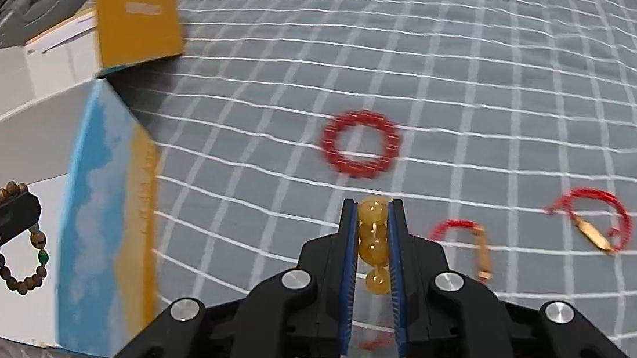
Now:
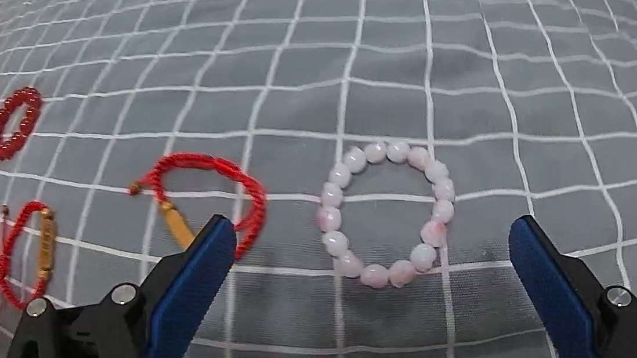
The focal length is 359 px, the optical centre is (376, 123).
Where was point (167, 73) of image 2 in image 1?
[533, 127]
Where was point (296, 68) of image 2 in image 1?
[616, 137]
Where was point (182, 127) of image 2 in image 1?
[569, 170]
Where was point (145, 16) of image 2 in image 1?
[478, 69]
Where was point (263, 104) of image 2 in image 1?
[611, 160]
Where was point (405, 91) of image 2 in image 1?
out of view
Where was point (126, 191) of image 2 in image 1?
[544, 211]
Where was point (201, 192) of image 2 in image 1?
[595, 212]
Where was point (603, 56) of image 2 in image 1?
out of view
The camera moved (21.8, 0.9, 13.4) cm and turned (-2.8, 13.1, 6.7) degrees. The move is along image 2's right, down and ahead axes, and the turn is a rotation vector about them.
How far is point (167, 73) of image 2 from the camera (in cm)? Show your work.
In image 1: (533, 127)
Lens distortion: too large to triangulate
Depth by eye ≈ 21.6 cm
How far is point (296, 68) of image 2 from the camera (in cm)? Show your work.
In image 1: (616, 137)
Lens distortion: too large to triangulate
Depth by eye ≈ 22.0 cm
